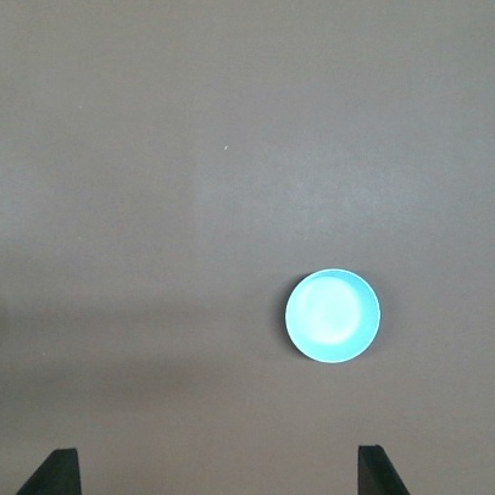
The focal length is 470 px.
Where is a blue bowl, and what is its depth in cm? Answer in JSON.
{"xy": [333, 311], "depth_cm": 63.6}
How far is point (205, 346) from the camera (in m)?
0.646
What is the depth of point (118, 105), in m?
0.614
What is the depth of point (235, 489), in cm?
66.7
